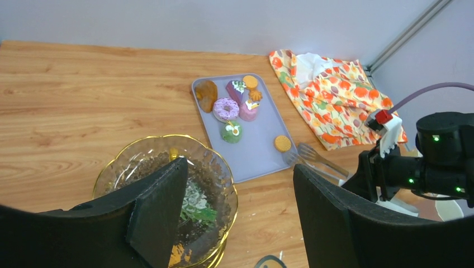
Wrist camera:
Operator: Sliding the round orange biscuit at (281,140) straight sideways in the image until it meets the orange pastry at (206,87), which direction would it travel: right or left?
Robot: left
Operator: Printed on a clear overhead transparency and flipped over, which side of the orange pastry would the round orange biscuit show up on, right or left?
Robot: left
